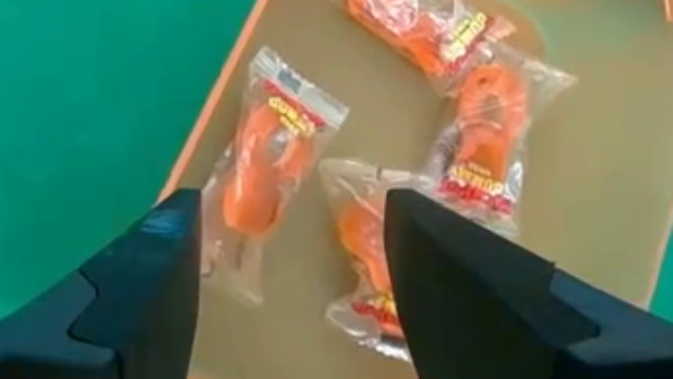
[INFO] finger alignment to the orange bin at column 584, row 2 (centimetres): right: 10.8, then up: 1.5
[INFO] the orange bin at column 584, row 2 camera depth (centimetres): 22.5
